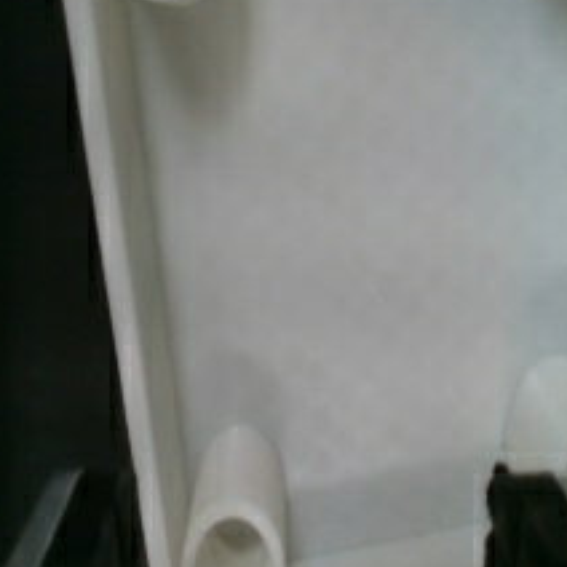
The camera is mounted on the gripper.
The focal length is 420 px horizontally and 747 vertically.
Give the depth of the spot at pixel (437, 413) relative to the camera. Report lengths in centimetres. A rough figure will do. 15 cm
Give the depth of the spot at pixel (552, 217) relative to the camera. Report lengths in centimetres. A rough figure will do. 14 cm
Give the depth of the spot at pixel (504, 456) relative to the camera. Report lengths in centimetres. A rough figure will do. 16 cm
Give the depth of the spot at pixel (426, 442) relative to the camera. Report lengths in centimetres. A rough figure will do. 15 cm
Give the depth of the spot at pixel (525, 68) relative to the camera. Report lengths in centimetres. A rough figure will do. 13 cm
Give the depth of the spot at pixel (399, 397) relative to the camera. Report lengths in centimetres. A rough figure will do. 15 cm
